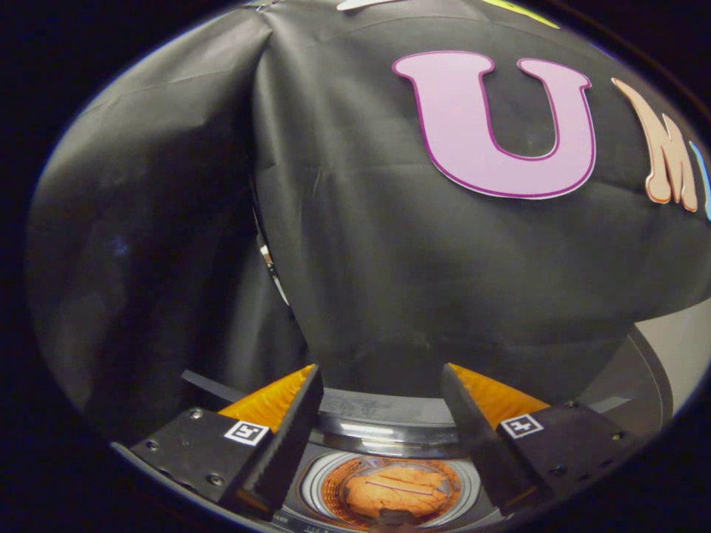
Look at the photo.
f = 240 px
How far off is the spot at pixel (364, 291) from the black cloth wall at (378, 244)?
About 3.2 in
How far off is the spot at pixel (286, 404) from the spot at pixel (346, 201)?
About 10.5 in
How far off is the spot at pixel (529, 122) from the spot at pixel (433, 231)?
About 8.0 in
